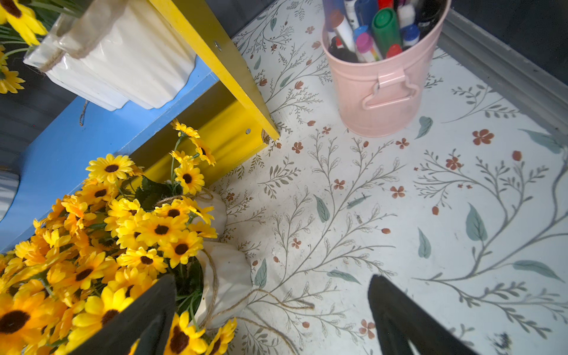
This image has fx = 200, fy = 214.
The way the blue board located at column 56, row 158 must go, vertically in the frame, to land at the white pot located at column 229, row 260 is down.
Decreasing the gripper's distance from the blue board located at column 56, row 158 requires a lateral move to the left.
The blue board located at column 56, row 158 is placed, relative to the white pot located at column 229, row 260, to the left in this shot.
